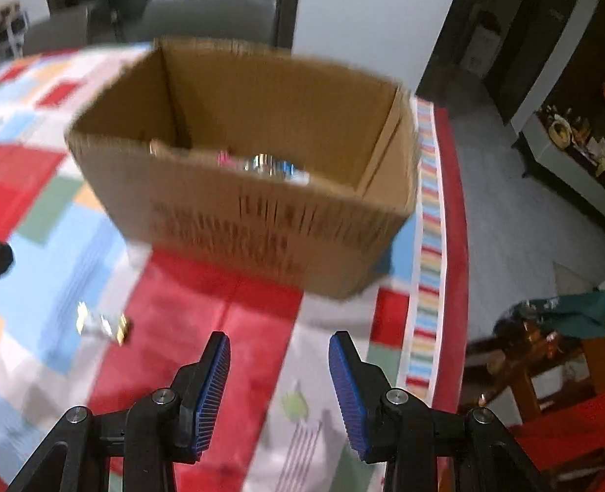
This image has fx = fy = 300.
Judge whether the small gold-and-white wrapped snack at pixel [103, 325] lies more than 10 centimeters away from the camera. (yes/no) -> Yes
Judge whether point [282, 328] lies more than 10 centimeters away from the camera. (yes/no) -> Yes
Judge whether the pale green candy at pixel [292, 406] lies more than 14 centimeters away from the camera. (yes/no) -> Yes
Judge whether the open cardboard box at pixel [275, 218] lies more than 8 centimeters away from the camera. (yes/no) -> Yes
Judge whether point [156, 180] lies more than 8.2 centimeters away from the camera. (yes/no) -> Yes
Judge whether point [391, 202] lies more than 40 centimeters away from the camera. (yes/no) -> No
